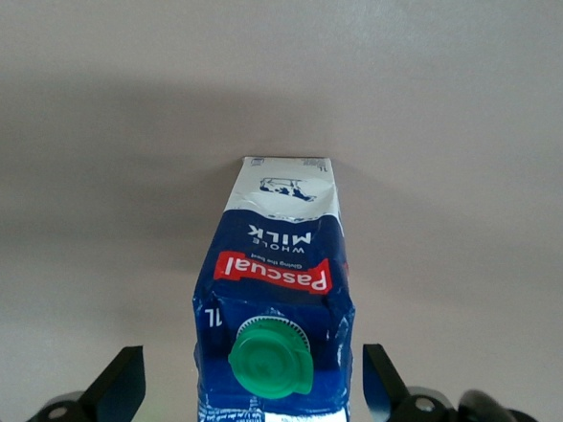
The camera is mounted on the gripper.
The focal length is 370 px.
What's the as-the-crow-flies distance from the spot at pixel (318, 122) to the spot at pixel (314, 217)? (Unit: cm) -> approx. 11.9 cm
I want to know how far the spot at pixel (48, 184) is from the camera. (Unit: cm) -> approx. 33.6 cm
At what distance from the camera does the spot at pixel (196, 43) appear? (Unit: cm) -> approx. 28.8 cm
